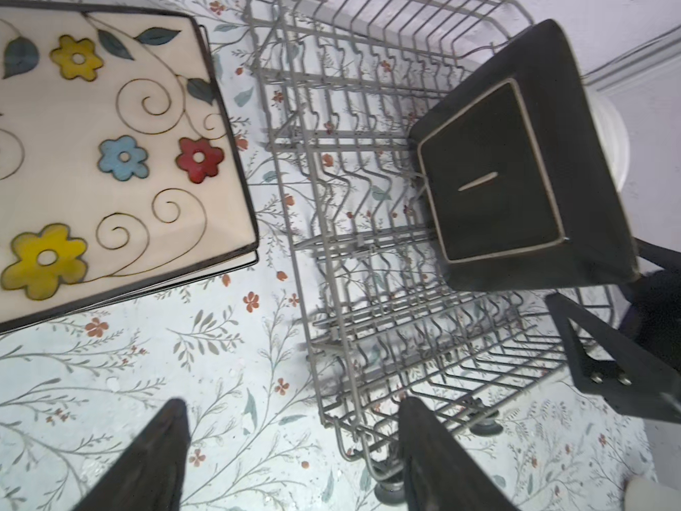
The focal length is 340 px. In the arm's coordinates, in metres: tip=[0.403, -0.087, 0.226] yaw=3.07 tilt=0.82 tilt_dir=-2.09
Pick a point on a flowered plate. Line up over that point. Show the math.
Flowered plate: at (47, 156)
Going straight down, the gripper lands at: (179, 351)
Gap right in the picture ≈ -0.105 m
Gap up in the picture ≈ 0.131 m
Picture right, in the arm's axes = (cos(yaw), sin(yaw)) = (cos(3.07), sin(3.07)) = (-0.997, 0.072)
Picture up, in the arm's axes = (-sin(yaw), cos(yaw)) = (-0.072, -0.997)
Move = gap right * picture right + gap up * picture up = -0.105 * (-0.997, 0.072) + 0.131 * (-0.072, -0.997) = (0.095, -0.138) m
Target = tip + move = (0.403, -0.087) + (0.095, -0.138) = (0.498, -0.225) m
Distance to move = sqrt(0.095^2 + (-0.138)^2) = 0.168 m
Lined up already (within 0.02 m)? 0.168 >= 0.02, so no
